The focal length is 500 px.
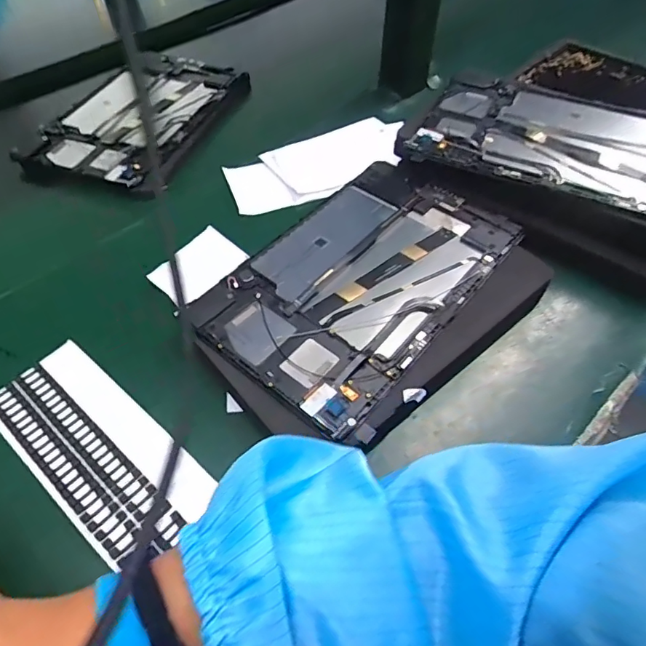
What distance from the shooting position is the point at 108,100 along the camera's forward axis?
562 mm

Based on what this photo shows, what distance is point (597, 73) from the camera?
593 millimetres

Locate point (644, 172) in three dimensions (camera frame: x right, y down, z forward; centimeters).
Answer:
(26.2, -12.3, 40.5)

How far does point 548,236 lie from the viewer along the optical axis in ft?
1.34

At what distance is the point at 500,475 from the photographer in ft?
0.71

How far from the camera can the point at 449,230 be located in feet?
1.32

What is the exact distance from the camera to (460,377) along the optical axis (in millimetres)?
352

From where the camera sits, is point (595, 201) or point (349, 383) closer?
point (349, 383)

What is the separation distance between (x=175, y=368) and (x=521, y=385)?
0.803 feet

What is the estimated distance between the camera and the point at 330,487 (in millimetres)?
221

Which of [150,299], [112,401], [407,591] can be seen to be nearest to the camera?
[407,591]

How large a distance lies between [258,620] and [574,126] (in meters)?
0.48

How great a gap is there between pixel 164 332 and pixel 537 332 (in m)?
0.28

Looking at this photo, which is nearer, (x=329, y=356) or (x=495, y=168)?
(x=329, y=356)

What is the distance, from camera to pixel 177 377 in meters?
0.35

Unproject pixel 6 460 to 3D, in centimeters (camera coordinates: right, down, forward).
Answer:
(-19.8, 8.6, 31.1)

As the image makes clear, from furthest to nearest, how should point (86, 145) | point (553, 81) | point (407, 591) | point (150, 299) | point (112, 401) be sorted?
point (553, 81), point (86, 145), point (150, 299), point (112, 401), point (407, 591)

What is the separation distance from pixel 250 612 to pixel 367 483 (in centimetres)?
6.6

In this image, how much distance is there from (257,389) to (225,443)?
0.04 meters

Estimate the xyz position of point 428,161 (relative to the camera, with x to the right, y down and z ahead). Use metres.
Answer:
(0.091, -0.140, 0.429)

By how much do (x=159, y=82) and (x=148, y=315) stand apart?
1.180ft

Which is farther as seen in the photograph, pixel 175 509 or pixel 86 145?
pixel 86 145

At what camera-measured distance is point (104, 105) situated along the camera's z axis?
1.824ft
